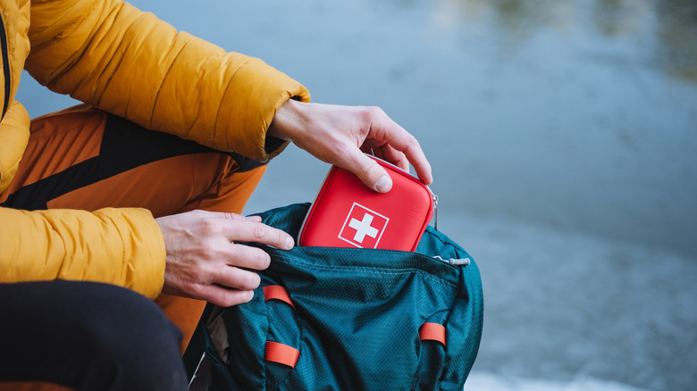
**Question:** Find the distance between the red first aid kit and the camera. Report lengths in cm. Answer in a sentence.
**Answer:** I'd estimate 76.4 centimetres.

